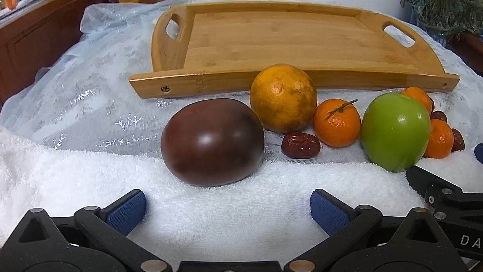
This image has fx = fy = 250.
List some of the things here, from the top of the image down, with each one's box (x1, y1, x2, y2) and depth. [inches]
1. wooden serving tray: [129, 1, 459, 98]; 11.4 in
2. large orange: [250, 64, 317, 133]; 6.9 in
3. large orange: [401, 87, 434, 114]; 7.0 in
4. green apple: [361, 93, 430, 172]; 5.8 in
5. dark brown round fruit: [161, 98, 265, 187]; 5.5 in
6. large orange: [313, 99, 361, 147]; 7.0 in
7. dark brown round fruit: [430, 111, 448, 123]; 7.3 in
8. large orange: [424, 119, 454, 159]; 6.3 in
9. dried red date: [281, 132, 321, 159]; 6.9 in

